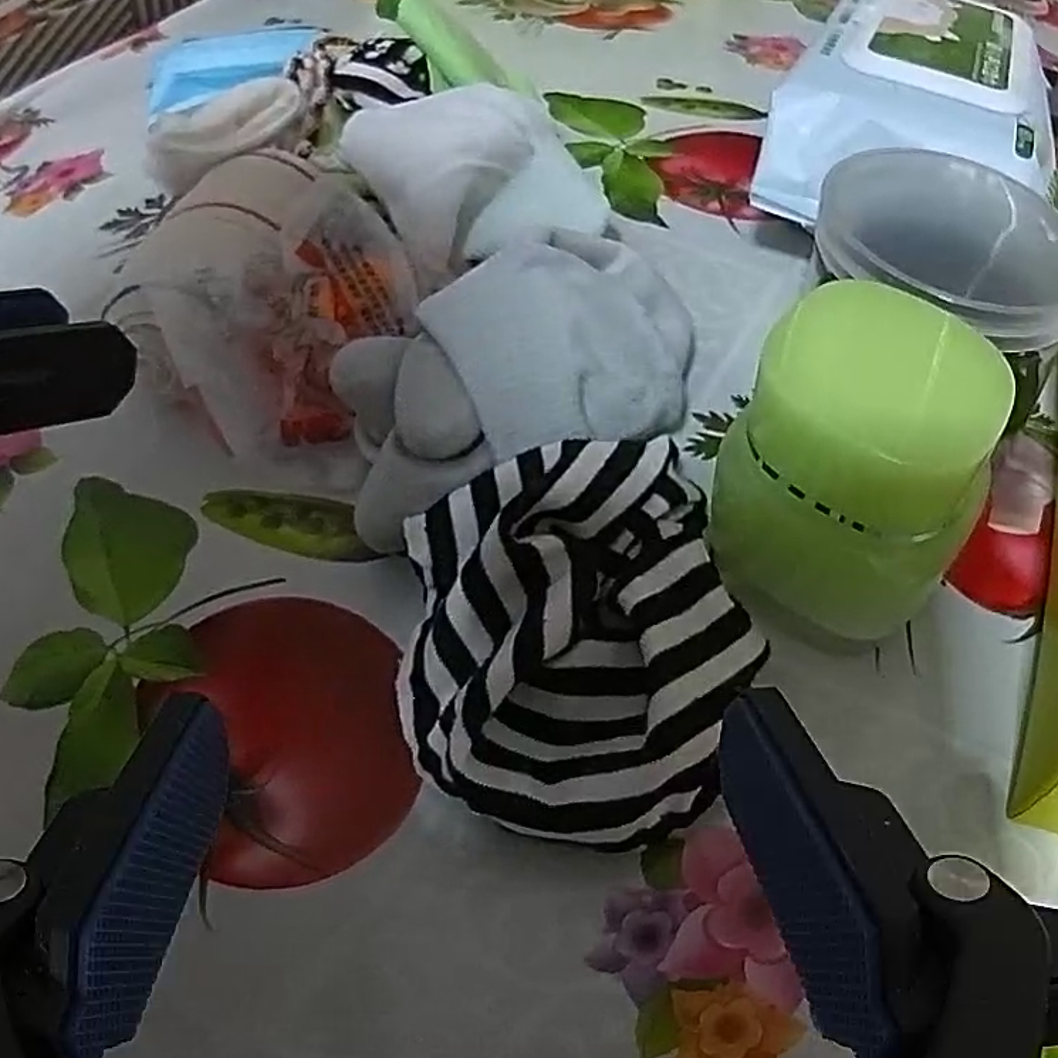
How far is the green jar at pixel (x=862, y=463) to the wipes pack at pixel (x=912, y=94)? About 157mm
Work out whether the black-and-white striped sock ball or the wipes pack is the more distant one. The wipes pack
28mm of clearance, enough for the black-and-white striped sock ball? No
